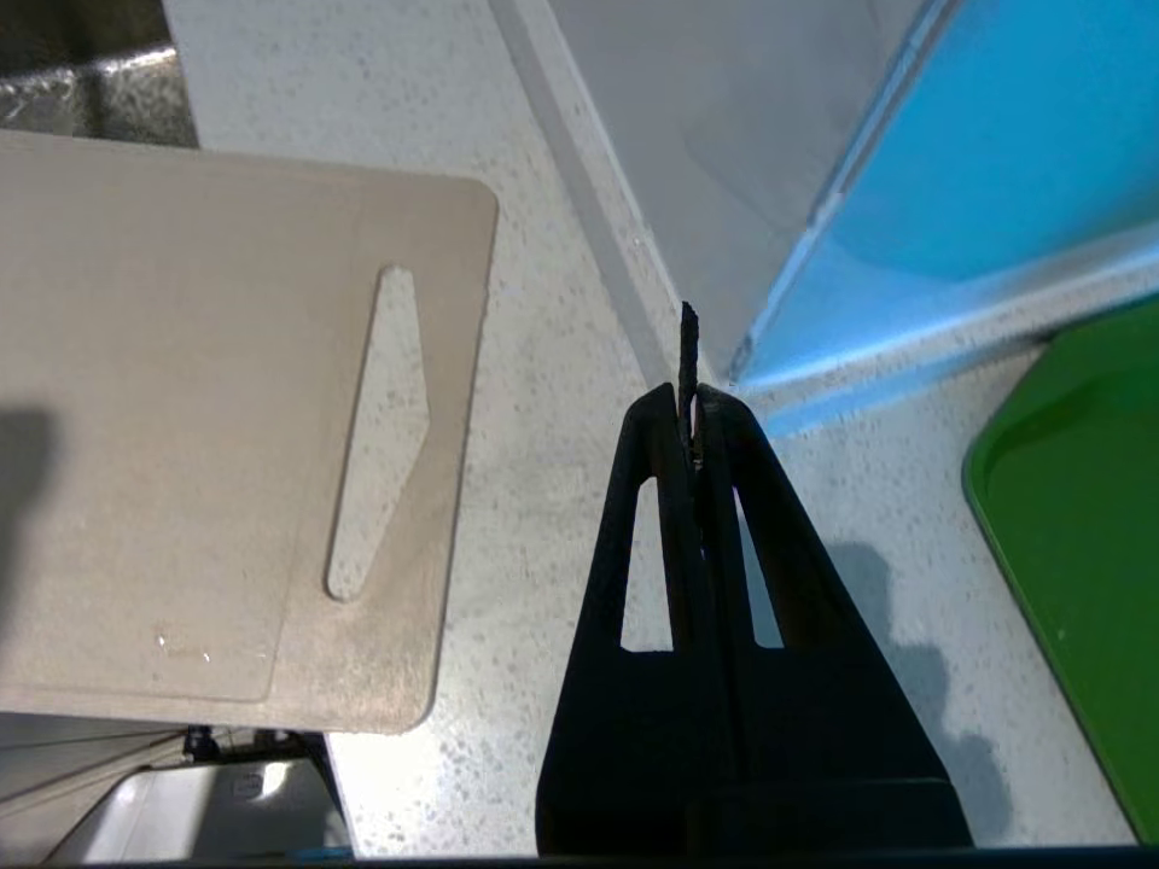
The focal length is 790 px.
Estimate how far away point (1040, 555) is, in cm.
34.8
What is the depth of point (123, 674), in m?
0.296
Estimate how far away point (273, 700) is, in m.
0.299
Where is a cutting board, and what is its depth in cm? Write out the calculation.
Location: (106, 293)
Edge pixels: (117, 717), (169, 150)
Apparent size = sqrt((169 - 117)**2 + (717 - 150)**2) = 569 px
Physical size ~ 25.1 cm
Distance from the camera = focal length * physical size / apparent size = 790 * 25.1 / 569 = 34.8 cm
